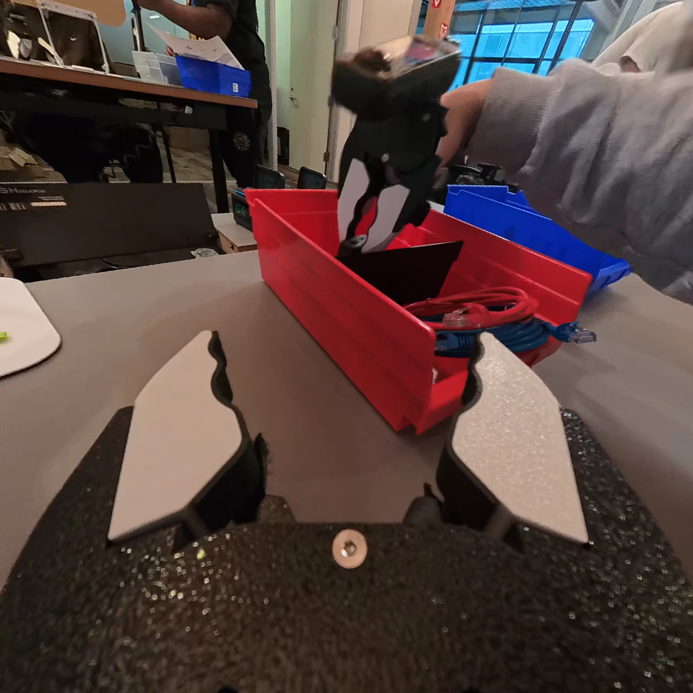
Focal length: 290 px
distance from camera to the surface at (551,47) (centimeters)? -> 395.6 centimeters
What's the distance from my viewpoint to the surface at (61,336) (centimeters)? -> 25.2 centimeters
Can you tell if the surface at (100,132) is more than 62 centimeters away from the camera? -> yes
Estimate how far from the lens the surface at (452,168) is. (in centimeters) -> 208.5 centimeters
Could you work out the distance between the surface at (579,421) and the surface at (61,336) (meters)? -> 0.357 meters
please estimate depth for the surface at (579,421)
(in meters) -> 0.079 meters
